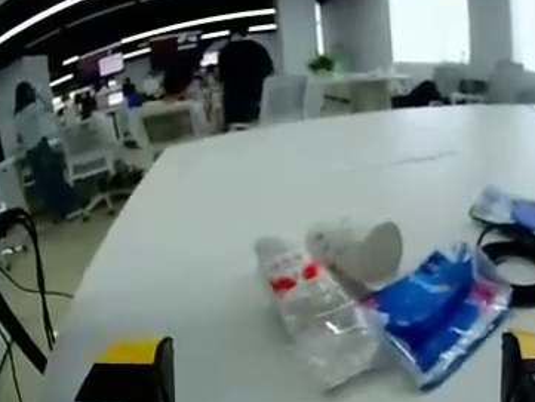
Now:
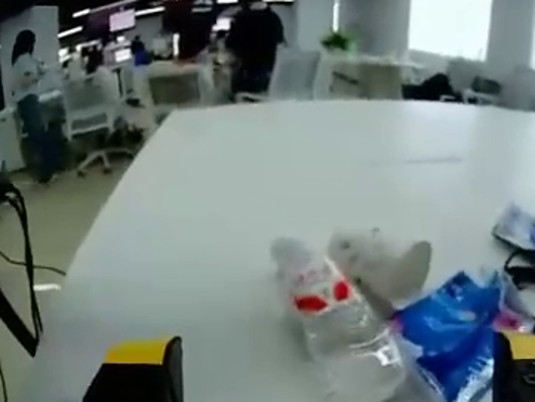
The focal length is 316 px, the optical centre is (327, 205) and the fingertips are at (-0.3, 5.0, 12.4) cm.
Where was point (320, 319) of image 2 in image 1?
[292, 297]
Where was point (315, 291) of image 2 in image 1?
[287, 274]
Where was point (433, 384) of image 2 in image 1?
[406, 353]
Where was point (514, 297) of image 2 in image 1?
[491, 268]
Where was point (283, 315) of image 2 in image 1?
[268, 305]
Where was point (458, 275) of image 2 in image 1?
[434, 254]
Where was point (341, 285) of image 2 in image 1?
[310, 267]
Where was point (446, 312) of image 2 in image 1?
[421, 288]
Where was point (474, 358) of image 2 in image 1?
[449, 329]
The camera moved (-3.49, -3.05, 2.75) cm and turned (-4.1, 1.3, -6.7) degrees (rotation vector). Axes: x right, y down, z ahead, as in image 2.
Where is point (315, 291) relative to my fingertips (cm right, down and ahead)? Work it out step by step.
Same point in image 1: (287, 274)
Lens distortion: small
Without the rotation = (287, 274) rotated by (4.1, -1.3, 6.7) degrees = (274, 245)
Disparity in y = 245 − 291 = -46 px
Pixels from centre = 245 − 205 = 40 px
Depth = (focal length × move down − pixels from centre × move ahead) / disparity = (316 × (-3.05) − 40 × 2.75) / (-46) = (-963.8 − 110) / (-46) = -1073.8 / (-46) = 23.3 cm
Right of the camera ≈ -0.9 cm
Down from the camera ≈ 6.5 cm
Offset = (right, down, depth) − fingertips = (-0.9, 6.5, 23.3) − (-0.3, 5.0, 12.4) = (-0.6, 1.5, 10.9) cm
Between the fingers? no
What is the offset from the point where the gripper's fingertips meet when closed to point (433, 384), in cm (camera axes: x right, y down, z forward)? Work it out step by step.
Same point in image 1: (406, 353)
Lens distortion: too large to triangulate
Estimated depth ≈ 19.1 cm
Right of the camera ≈ 7.6 cm
Down from the camera ≈ 12.8 cm
Offset = (right, down, depth) − fingertips = (7.6, 12.8, 19.1) − (-0.3, 5.0, 12.4) = (7.9, 7.8, 6.7) cm
Between the fingers? no
